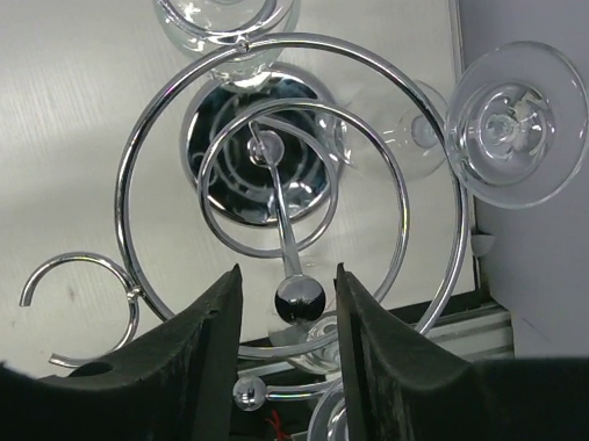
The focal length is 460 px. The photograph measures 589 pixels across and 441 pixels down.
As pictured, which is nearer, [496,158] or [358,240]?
[496,158]

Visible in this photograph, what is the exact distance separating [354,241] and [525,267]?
16.4 centimetres

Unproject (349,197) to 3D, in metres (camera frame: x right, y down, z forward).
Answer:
(0.052, -0.021, 0.431)

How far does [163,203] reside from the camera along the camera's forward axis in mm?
417

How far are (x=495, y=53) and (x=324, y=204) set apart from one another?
257 mm

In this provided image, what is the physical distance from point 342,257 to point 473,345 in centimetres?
18.0

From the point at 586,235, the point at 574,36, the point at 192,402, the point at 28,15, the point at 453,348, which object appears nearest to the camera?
the point at 192,402

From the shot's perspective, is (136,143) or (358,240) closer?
(136,143)

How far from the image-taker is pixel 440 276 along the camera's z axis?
45.9cm

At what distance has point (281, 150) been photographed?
1.280 ft

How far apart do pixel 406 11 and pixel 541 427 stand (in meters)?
0.42

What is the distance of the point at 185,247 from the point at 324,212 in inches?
5.29

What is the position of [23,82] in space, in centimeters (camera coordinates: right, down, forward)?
(-22.5, -11.5, 38.2)

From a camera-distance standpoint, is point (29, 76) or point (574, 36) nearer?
point (574, 36)

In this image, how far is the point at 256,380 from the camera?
0.47m

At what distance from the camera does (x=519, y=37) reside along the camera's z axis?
361 millimetres

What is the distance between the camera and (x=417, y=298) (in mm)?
463

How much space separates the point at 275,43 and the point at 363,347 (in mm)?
131

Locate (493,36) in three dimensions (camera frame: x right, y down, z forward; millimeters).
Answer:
(175, -162, 393)

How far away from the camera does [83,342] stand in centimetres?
44.2

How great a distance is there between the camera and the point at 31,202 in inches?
15.98

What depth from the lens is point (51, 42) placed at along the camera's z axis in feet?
1.24

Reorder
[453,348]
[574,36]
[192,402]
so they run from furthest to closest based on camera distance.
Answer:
[453,348] > [574,36] > [192,402]
